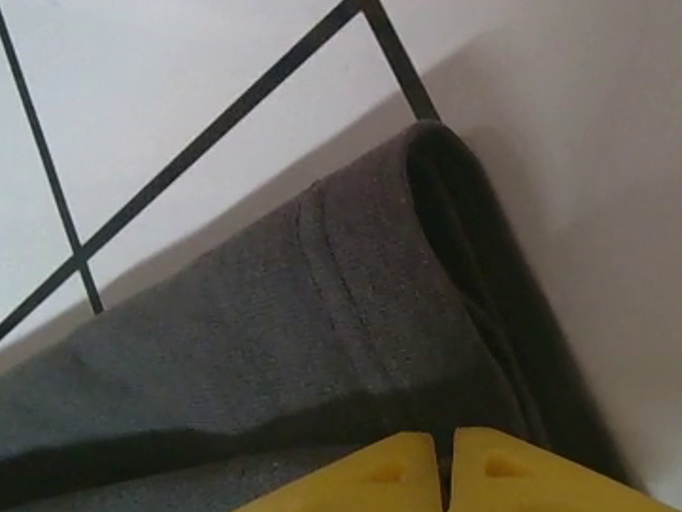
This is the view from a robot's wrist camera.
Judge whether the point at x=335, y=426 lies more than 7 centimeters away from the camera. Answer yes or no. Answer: yes
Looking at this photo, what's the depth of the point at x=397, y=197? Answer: 11.1 centimeters
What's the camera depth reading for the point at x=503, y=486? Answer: 7.4 centimeters
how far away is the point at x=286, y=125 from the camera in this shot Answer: 13.9 centimeters
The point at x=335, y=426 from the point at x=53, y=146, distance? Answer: 10.6 centimeters
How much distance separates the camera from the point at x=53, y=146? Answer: 18.8 centimeters
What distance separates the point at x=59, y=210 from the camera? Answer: 18.9 centimeters
